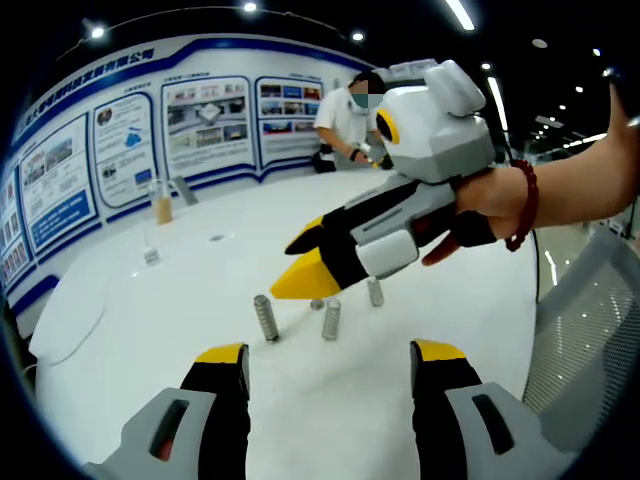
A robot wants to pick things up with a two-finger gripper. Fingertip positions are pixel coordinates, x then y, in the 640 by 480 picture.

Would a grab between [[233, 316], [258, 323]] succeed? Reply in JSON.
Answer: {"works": false, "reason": "finger_hits_object"}

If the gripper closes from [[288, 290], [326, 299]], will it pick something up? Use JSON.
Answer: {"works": false, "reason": "misses"}

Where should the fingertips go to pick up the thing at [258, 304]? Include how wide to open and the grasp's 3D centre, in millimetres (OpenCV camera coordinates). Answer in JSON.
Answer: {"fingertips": [[254, 317], [281, 325]], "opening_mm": 33, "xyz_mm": [-57, 76, 195]}

